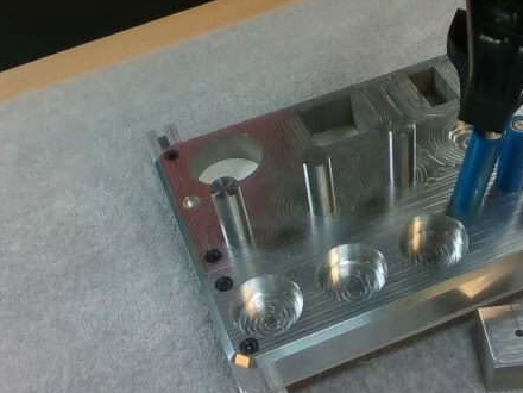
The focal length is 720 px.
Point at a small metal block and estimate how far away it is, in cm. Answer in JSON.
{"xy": [516, 341], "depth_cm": 40.8}
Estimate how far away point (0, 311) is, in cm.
48.5
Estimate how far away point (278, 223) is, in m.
0.439
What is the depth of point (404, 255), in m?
0.417
